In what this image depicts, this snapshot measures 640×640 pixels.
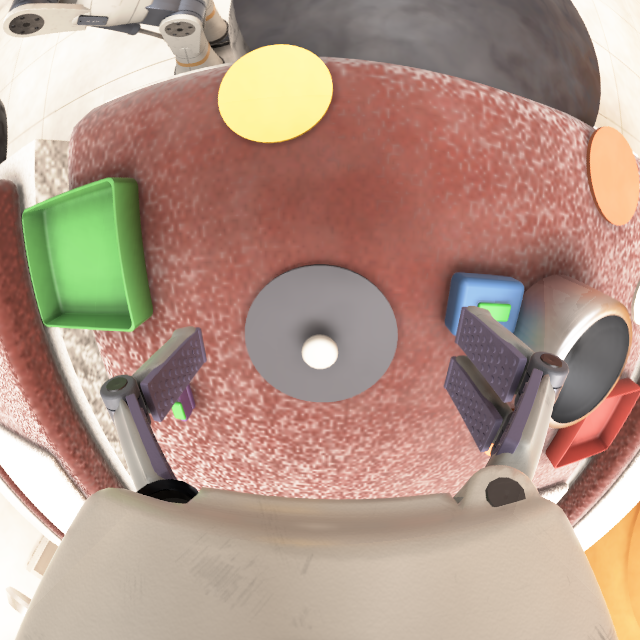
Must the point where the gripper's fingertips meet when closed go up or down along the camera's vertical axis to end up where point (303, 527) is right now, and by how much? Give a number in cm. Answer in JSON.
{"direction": "down", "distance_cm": 1.6}

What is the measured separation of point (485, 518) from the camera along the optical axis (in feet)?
0.097

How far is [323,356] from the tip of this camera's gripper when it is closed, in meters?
0.073

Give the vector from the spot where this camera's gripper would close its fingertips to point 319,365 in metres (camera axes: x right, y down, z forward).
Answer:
(-0.004, 0.020, 0.075)

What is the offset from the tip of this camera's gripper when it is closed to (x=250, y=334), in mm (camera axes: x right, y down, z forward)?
(-58, -1, 90)

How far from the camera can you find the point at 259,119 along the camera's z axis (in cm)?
15.7

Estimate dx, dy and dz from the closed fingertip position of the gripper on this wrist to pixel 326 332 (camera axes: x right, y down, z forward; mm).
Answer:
(1, -3, 87)

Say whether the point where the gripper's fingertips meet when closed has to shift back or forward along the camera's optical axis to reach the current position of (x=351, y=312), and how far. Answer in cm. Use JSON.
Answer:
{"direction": "forward", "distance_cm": 8.0}

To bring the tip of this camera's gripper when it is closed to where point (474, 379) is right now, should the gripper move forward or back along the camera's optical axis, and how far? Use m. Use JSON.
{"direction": "back", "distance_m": 0.021}

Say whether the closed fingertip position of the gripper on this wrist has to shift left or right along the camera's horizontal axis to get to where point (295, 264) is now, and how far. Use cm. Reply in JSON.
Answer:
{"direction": "left", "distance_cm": 2.1}

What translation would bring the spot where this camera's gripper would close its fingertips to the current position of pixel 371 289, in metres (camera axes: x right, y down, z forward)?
(0.033, -0.035, 0.072)

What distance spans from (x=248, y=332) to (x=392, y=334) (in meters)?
0.112

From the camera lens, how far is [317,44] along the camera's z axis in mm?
147

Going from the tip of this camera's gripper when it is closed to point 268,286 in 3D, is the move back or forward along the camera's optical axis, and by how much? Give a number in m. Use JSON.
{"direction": "forward", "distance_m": 0.074}

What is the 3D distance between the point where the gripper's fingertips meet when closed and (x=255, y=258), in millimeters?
104

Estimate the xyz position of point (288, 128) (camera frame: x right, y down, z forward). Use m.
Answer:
(-0.021, -0.127, 0.160)

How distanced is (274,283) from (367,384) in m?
0.113

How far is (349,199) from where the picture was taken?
0.182 meters

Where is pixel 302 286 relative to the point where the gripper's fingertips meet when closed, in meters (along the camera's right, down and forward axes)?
(-0.016, -0.037, 0.073)

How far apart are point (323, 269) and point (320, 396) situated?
0.362ft
